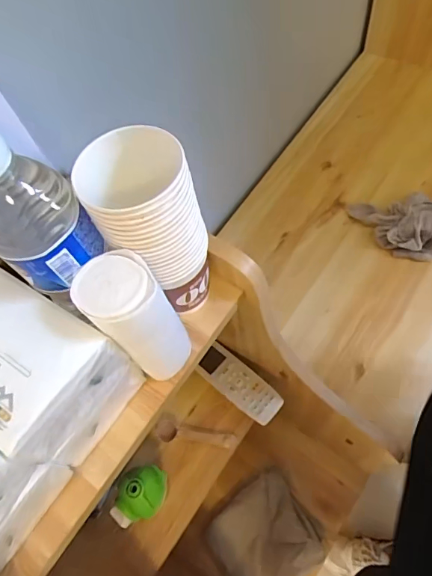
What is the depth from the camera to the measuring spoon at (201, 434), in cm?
58.6
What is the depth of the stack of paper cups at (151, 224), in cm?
33.6
